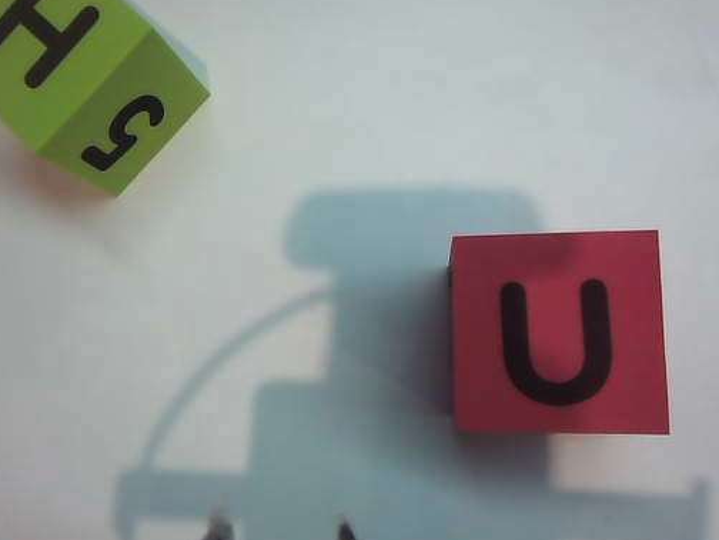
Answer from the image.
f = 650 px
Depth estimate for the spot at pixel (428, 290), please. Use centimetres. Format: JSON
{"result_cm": 22.0}
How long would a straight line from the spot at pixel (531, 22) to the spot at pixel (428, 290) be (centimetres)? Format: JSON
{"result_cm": 10.0}
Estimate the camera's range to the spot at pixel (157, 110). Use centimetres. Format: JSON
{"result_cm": 22.0}
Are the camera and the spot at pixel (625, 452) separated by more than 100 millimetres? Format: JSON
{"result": true}
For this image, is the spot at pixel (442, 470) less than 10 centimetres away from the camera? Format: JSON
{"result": false}
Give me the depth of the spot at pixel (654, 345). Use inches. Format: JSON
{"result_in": 6.4}
